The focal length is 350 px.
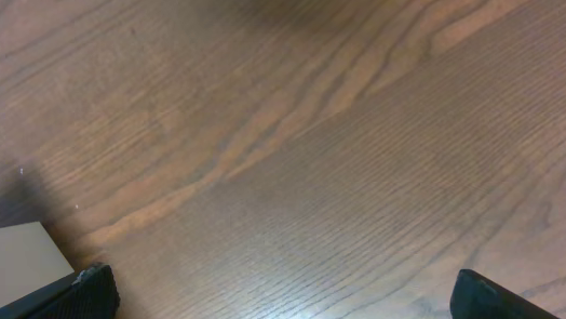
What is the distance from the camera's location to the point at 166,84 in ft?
1.13

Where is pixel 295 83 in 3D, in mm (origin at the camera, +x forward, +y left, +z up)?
(331, -11, 71)

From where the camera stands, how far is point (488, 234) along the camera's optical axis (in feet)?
1.01

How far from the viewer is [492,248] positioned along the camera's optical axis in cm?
30.8

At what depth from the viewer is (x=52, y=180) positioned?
0.35 m

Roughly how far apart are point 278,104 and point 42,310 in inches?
10.93

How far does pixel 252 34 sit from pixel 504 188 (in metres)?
0.27

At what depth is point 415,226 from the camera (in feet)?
1.03

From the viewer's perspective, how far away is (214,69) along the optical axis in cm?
33.9

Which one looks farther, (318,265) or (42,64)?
(42,64)

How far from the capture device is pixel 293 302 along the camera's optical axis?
32.3cm

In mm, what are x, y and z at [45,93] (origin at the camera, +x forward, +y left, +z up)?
(357, 244, 68)

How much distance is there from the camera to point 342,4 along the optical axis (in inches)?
12.97

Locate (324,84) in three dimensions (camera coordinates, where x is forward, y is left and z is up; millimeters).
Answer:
(328, -38, 69)

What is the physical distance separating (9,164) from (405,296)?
41.5 centimetres

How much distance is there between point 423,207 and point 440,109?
0.291 ft

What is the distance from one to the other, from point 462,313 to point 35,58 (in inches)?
16.97

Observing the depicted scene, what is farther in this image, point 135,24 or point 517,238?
point 135,24

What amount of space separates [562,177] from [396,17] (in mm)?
202

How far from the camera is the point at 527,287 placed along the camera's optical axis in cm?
30.4
